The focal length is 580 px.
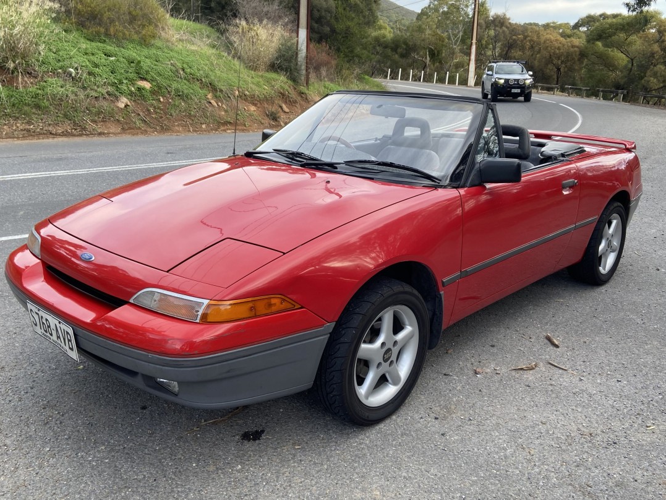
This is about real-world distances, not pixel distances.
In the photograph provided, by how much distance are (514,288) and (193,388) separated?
2.24 m

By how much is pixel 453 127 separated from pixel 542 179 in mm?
696

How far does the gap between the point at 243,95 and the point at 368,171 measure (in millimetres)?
13428

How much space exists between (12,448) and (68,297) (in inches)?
25.7

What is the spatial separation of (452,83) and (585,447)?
62.5 m

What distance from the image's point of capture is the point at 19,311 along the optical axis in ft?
11.7

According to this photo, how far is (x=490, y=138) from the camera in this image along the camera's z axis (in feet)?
11.3

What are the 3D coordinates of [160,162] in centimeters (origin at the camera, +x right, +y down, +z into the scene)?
(-265, -135, 893)

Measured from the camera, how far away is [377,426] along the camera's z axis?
2676mm

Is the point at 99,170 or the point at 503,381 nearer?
the point at 503,381

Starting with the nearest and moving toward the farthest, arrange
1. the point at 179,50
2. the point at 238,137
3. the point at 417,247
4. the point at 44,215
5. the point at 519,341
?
1. the point at 417,247
2. the point at 519,341
3. the point at 44,215
4. the point at 238,137
5. the point at 179,50

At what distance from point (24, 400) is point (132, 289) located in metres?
1.00

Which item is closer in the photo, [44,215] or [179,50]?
[44,215]

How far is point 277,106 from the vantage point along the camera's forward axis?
1658 cm

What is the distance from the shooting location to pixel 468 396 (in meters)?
2.96

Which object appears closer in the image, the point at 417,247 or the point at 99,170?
the point at 417,247

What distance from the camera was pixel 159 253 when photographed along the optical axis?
7.71 feet

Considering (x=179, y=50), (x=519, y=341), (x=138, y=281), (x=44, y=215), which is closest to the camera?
(x=138, y=281)

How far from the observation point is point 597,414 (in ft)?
9.33

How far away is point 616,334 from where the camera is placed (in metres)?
3.74

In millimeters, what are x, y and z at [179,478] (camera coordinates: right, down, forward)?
(-597, 889, 2259)

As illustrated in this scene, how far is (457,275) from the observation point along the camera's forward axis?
9.86 ft

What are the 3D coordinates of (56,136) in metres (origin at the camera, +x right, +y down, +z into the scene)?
(-5.41, -2.22, 11.36)
